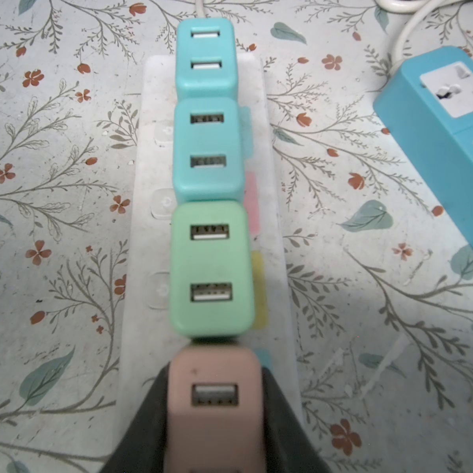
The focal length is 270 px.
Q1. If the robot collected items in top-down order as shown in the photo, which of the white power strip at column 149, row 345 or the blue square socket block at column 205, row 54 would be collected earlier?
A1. The blue square socket block

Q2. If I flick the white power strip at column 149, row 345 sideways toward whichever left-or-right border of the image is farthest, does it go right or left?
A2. Right

